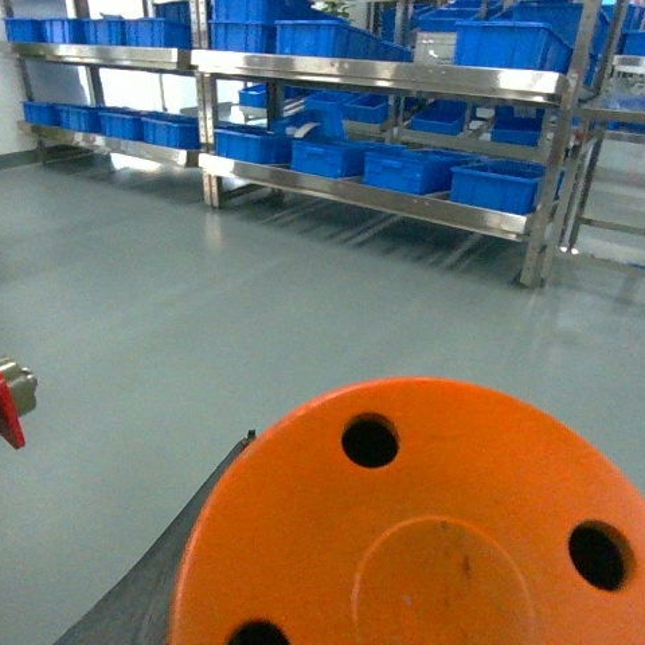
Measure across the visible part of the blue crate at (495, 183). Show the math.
Real size ≈ 37.0 cm
Endpoints: (453, 176), (539, 191)
Apparent size = √((539 - 453)² + (191 - 176)²) = 87 px
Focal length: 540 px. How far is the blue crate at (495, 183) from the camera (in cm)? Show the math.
Distance from the camera = focal length · real size / apparent size = 540 · 37.0 / 87 = 229.7 cm
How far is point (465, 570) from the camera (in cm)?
7.4
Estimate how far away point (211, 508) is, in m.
0.08
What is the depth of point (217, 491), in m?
0.08
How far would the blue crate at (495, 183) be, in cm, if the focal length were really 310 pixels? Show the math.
Distance from the camera = focal length · real size / apparent size = 310 · 37.0 / 87 = 131.8 cm
